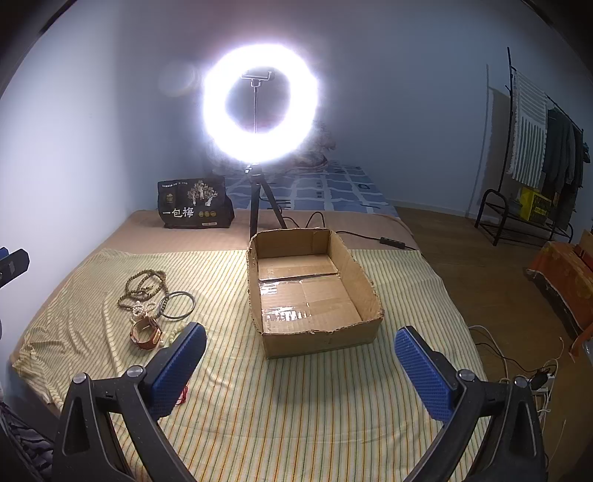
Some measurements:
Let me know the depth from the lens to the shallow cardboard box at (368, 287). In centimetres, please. 34.1 cm
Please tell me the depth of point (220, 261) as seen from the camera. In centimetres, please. 49.1 cm
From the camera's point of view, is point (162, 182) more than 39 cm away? Yes
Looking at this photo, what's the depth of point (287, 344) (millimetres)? 268 mm
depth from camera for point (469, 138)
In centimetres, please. 137.0 cm
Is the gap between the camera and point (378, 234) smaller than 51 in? Yes
